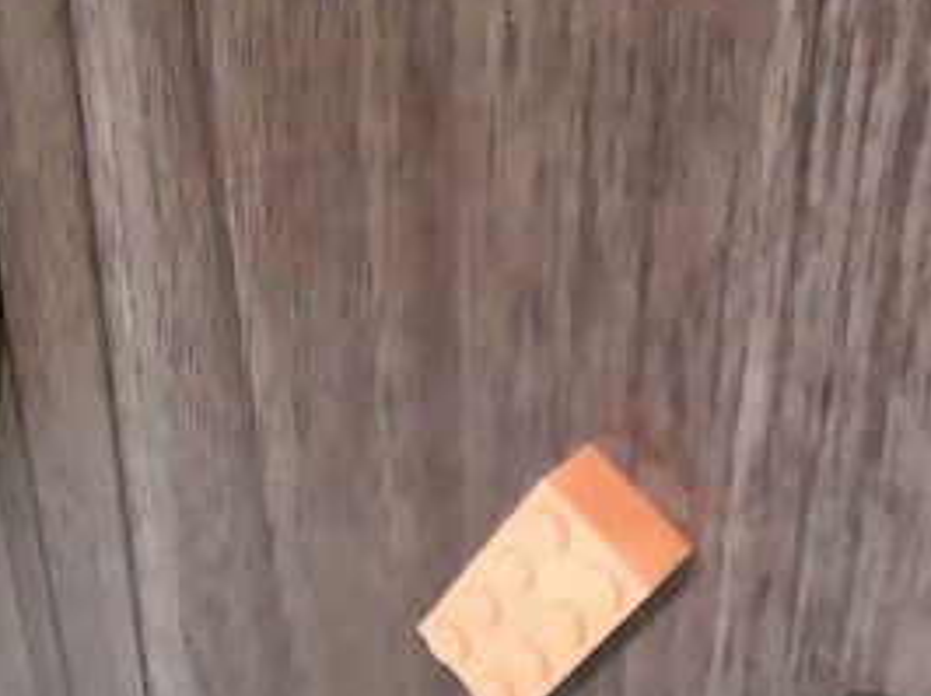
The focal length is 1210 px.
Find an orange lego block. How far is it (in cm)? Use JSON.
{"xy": [572, 564], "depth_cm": 13.0}
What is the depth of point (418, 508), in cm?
15.9
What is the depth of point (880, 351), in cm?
11.4
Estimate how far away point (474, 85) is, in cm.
13.1
